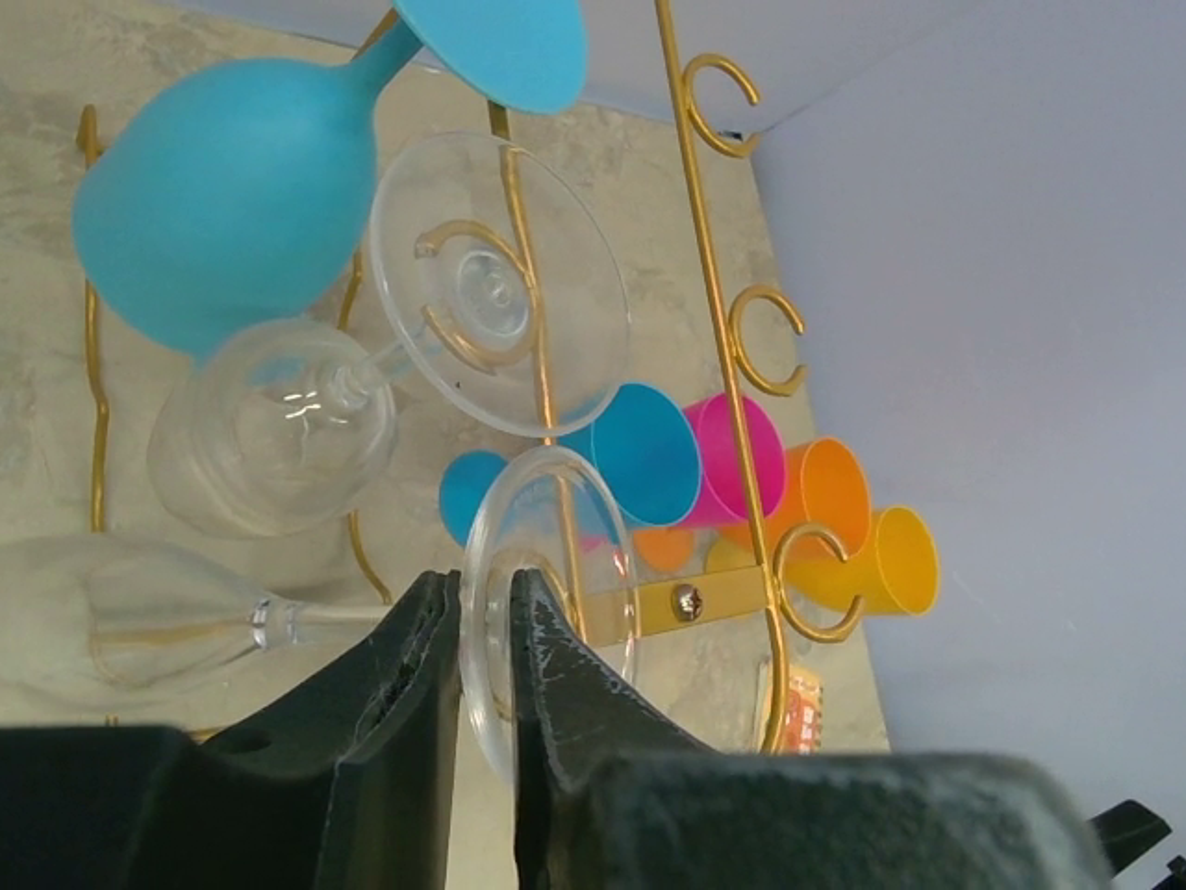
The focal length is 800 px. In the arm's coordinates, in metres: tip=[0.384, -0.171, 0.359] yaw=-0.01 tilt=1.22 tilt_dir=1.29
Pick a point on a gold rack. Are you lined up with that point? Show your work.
Gold rack: at (742, 592)
Going straight down, the gripper lands at: (126, 658)
Gap right in the image: about 0.096 m
Gap up in the image: about 0.008 m
Image right, in the arm's axes = (cos(yaw), sin(yaw)) = (cos(-0.01), sin(-0.01)) = (1.000, -0.010)
Image up, in the arm's axes = (-sin(yaw), cos(yaw)) = (0.010, 1.000)
Move = gap right * image right + gap up * image up = 0.096 * (1.000, -0.010) + 0.008 * (0.010, 1.000) = (0.096, 0.007) m
Target = tip + move = (0.384, -0.171) + (0.096, 0.007) = (0.480, -0.164) m
Distance to move = sqrt(0.096^2 + 0.007^2) = 0.096 m
Lined up (within 0.02 m)? 0.096 >= 0.02, so no
